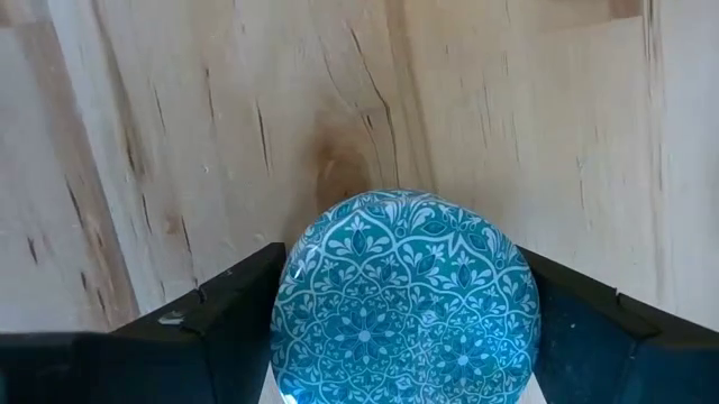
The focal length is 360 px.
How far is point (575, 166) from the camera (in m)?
0.116
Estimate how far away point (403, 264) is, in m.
0.073
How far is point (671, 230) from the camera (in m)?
0.126
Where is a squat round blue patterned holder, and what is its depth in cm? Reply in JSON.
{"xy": [406, 294], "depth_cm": 7.4}
